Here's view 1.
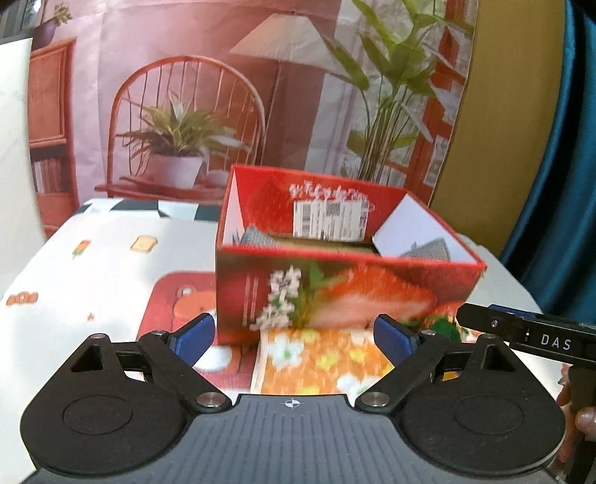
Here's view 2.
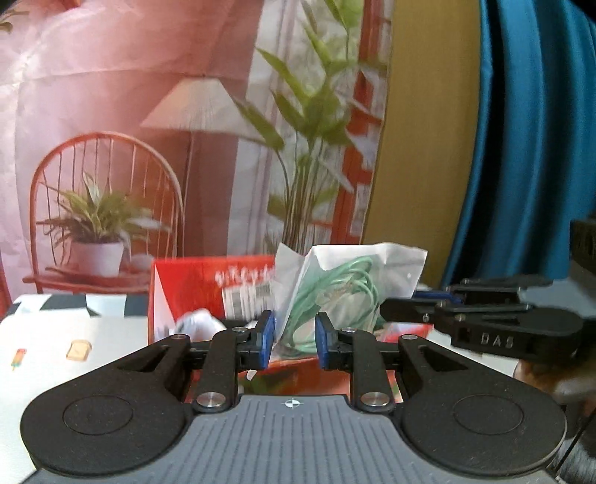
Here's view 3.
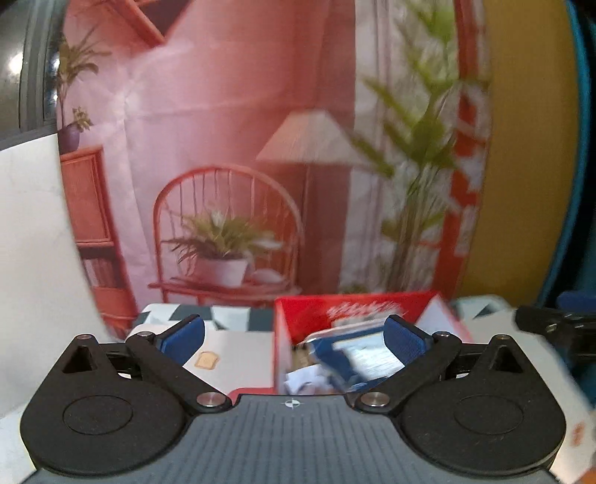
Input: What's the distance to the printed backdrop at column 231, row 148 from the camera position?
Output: 623 millimeters
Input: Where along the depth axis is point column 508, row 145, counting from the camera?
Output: 543 millimeters
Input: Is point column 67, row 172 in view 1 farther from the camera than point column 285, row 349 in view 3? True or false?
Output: true
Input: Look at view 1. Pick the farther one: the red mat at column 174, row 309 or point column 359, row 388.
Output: the red mat at column 174, row 309
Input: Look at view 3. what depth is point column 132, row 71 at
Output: 529 millimeters
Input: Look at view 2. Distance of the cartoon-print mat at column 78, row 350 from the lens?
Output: 307 millimeters
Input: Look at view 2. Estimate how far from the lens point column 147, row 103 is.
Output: 480 millimeters
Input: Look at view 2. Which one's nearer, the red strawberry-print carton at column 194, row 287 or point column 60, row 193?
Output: the red strawberry-print carton at column 194, row 287
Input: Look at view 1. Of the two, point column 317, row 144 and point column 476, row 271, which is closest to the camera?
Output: point column 476, row 271
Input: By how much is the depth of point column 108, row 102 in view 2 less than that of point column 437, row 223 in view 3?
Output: 247 millimeters
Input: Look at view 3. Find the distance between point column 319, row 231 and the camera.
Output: 712 millimeters
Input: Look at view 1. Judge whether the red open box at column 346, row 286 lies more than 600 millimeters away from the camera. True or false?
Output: false
